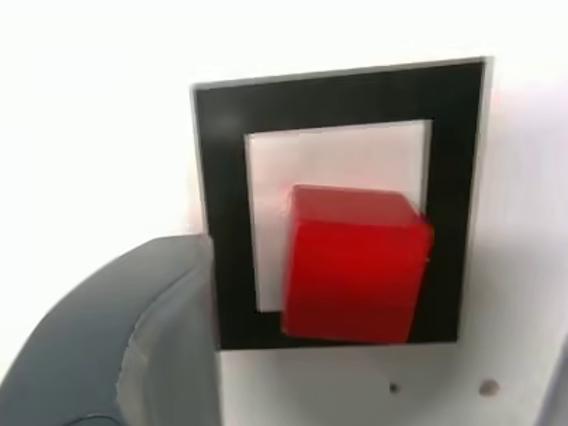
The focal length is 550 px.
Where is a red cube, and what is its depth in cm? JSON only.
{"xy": [360, 242], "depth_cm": 16.8}
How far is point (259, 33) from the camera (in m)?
0.18
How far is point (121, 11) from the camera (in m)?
0.18
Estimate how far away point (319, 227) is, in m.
0.17
